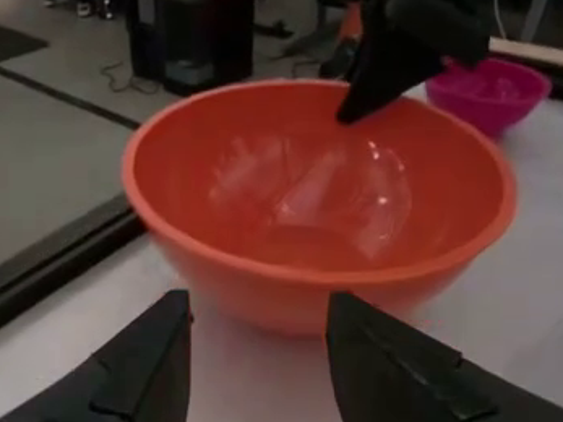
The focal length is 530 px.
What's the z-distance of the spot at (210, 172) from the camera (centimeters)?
Approximately 37.5 centimeters.
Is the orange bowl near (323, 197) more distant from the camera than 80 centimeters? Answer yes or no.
No.
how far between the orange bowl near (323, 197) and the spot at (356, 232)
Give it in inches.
Approximately 1.4 inches.
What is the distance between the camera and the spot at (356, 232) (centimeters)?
Approximately 38.4 centimeters.
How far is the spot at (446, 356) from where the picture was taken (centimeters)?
Approximately 8.0 centimeters.
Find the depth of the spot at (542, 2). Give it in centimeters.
Approximately 250.0 centimeters.
